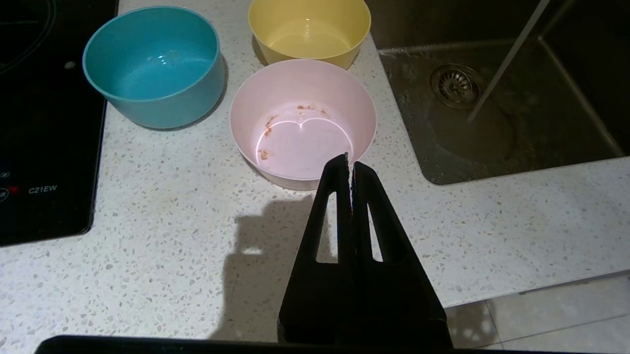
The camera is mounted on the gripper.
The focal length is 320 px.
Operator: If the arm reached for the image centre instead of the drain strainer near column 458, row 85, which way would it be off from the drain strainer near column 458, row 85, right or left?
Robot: Left.
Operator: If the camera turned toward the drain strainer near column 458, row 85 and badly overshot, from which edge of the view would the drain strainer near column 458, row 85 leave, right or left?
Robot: Left.
